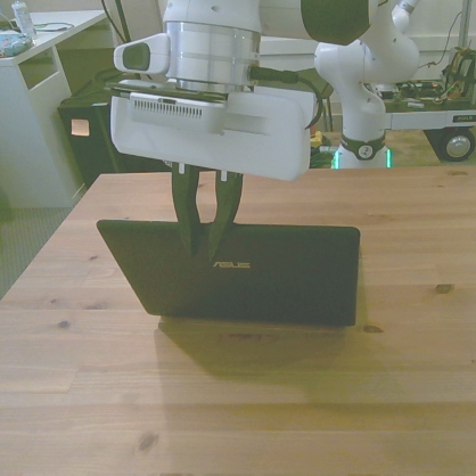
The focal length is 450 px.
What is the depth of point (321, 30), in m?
0.426
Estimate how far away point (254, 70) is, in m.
0.394
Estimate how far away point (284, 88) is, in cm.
39.1
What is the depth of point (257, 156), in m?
0.399
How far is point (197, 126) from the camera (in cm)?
41.0
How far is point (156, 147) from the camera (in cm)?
42.7
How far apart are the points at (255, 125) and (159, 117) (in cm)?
9.6
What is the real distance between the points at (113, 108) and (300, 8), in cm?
20.0
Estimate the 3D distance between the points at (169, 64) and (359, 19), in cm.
17.9
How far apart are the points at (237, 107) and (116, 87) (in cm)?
12.0
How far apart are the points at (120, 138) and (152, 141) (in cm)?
3.6
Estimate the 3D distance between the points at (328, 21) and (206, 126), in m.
0.149
